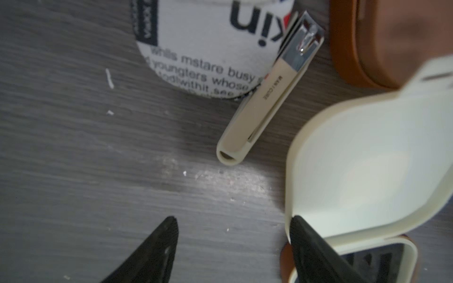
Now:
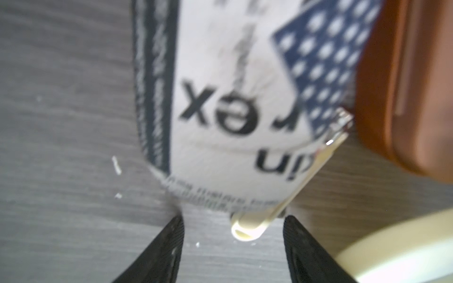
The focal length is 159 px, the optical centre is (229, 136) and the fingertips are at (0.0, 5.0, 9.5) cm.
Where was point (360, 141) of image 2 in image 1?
[336, 71]
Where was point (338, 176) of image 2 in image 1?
[315, 105]
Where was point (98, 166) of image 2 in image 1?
[92, 78]
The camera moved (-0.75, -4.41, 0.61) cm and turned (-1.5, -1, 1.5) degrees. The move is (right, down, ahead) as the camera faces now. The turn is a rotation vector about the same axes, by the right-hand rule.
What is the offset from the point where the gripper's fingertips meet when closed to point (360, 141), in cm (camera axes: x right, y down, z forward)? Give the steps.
In image 1: (336, 71)
Lens distortion: small
Without the rotation = (336, 71) rotated by (1.5, 1, -1.5) degrees = (340, 62)
Disparity in y = 62 - 141 = -79 px
Pixels from centre = 62 - 136 = -74 px
Depth = (focal length · move down - pixels from centre · move ahead) / disparity = (159 · (-4.41) - (-74) · 0.61) / (-79) = (-701.19 - (-45.14)) / (-79) = -656.05 / (-79) = 8.3 cm
Right of the camera = (x - centre x) · depth / focal length = (360 - 229) · 8.3 / 159 = 6.8 cm
Down from the camera = (y - centre y) · depth / focal length = (141 - 136) · 8.3 / 159 = 0.3 cm
Offset = (right, down, depth) - fingertips = (6.8, 0.3, 8.3) - (0.0, 5.0, 9.5) = (6.8, -4.7, -1.2) cm
If I closed now, would that point be between the fingertips? no
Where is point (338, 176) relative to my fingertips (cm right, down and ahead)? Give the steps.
In image 1: (315, 105)
Lens distortion: small
Without the rotation = (315, 105) rotated by (1.5, 1, -1.5) degrees = (318, 98)
Disparity in y = 98 - 176 = -78 px
Pixels from centre = 98 - 136 = -38 px
Depth = (focal length · move down - pixels from centre · move ahead) / disparity = (159 · (-4.41) - (-38) · 0.61) / (-78) = (-701.19 - (-23.18)) / (-78) = -678.01 / (-78) = 8.7 cm
Right of the camera ≈ 5.9 cm
Down from the camera ≈ 2.0 cm
Offset = (right, down, depth) - fingertips = (5.9, 2.0, 8.7) - (0.0, 5.0, 9.5) = (5.9, -3.0, -0.8) cm
If I closed now, would that point be between the fingertips? no
